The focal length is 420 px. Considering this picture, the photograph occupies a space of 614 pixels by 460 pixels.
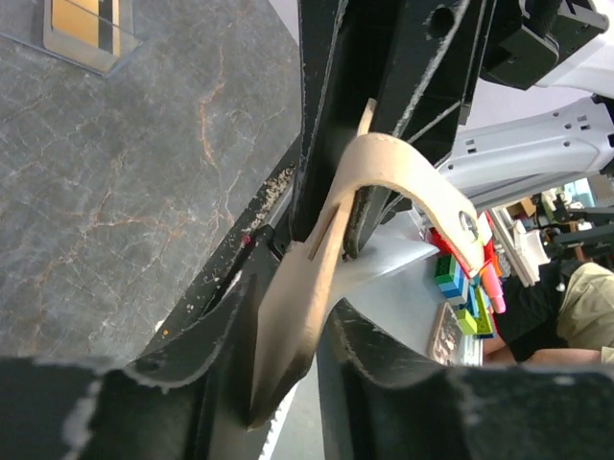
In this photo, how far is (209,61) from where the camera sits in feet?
1.611

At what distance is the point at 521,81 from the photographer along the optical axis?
0.862ft

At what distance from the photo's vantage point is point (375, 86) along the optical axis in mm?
173

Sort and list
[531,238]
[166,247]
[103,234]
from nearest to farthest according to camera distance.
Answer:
[103,234] → [166,247] → [531,238]

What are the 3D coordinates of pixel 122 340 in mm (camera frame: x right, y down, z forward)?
(-141, 85, 311)

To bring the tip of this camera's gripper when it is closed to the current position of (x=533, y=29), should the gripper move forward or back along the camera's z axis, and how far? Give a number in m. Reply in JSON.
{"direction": "forward", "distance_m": 0.085}

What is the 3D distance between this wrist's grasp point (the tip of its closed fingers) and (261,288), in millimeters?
298

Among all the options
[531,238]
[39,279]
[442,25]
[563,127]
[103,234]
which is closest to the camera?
[442,25]

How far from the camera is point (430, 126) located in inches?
6.23

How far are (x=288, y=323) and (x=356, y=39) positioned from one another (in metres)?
0.114

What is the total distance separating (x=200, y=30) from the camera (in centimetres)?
49.7

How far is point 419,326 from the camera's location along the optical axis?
2.308 feet

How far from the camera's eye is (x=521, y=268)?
1347 mm

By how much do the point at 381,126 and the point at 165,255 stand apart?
0.898ft

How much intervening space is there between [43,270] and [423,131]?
268 millimetres

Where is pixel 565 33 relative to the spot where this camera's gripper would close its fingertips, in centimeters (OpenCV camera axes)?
(16.0, -13.5, 10.0)

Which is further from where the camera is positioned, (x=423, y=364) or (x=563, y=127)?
(x=563, y=127)

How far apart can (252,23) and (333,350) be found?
60.5 centimetres

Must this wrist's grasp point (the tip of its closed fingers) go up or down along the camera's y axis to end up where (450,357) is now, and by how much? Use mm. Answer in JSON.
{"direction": "down", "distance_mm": 205}

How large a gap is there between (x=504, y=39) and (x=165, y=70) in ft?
1.083

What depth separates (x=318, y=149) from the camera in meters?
0.152

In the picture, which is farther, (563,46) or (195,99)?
(195,99)

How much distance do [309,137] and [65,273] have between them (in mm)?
235

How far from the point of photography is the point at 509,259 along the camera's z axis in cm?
133.6

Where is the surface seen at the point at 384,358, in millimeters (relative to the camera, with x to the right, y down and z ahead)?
(14, 23, 76)

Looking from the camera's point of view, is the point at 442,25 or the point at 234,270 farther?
the point at 234,270

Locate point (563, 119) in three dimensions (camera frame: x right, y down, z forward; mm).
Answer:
(250, -108, 412)
